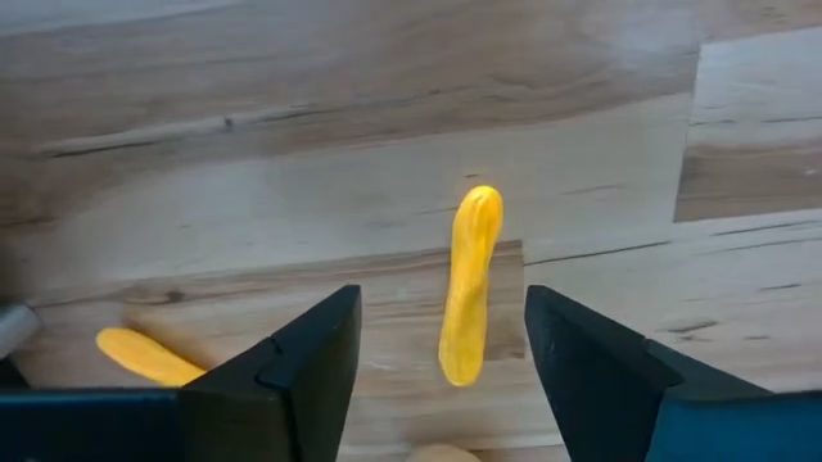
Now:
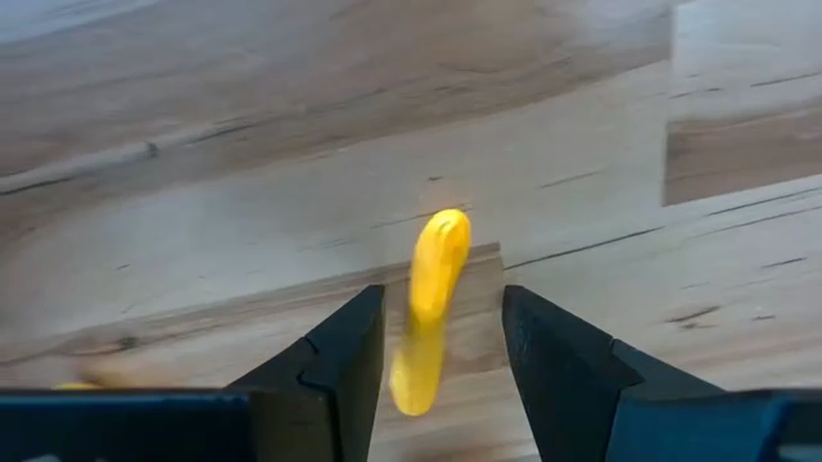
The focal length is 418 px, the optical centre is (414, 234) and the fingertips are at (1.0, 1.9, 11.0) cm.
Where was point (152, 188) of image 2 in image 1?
[222, 158]
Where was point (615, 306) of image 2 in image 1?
[621, 309]
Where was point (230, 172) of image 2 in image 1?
[294, 151]
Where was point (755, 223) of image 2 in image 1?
[757, 247]
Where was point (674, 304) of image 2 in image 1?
[675, 315]
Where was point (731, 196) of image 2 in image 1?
[737, 220]
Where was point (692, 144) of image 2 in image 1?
[705, 168]
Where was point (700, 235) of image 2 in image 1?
[706, 253]
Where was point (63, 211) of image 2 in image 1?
[143, 170]
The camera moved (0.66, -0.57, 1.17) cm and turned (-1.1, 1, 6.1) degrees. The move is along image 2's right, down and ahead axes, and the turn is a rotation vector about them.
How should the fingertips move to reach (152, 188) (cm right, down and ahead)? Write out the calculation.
Match in image 1: (222, 158)
Lens distortion: small
With the camera's turn undone = (222, 158) rotated by (1.1, -1, -6.1) degrees = (205, 171)
Parallax in x = 205 - 152 = 53 px
Pixels from centre = 205 - 414 = -209 px
Depth = (focal length * move right - pixels from centre * move ahead) / parallax = (418 * 0.66 - (-209) * 1.17) / 53 = (275.88 - (-244.53)) / 53 = 520.41 / 53 = 9.8 cm
Right of the camera = (x - centre x) * depth / focal length = (152 - 414) * 9.8 / 418 = -6.1 cm
Down from the camera = (y - centre y) * depth / focal length = (188 - 234) * 9.8 / 418 = -1.1 cm
Offset = (right, down, depth) - fingertips = (-6.1, -1.1, 9.8) - (1.0, 1.9, 11.0) = (-7.1, -3.0, -1.2) cm
Between the fingers? no
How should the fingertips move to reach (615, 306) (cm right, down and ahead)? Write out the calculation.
Match in image 1: (621, 309)
Lens distortion: small
With the camera's turn undone = (621, 309) rotated by (1.1, -1, -6.1) degrees = (618, 278)
Parallax in y = 278 - 306 = -28 px
Pixels from centre = 278 - 234 = 44 px
Depth = (focal length * move down - pixels from centre * move ahead) / parallax = (418 * (-0.57) - 44 * 1.17) / (-28) = (-238.26 - 51.48) / (-28) = -289.74 / (-28) = 10.3 cm
Right of the camera = (x - centre x) * depth / focal length = (615 - 414) * 10.3 / 418 = 5.0 cm
Down from the camera = (y - centre y) * depth / focal length = (306 - 234) * 10.3 / 418 = 1.8 cm
Offset = (right, down, depth) - fingertips = (5.0, 1.8, 10.3) - (1.0, 1.9, 11.0) = (4.0, -0.1, -0.7) cm
Between the fingers? maybe
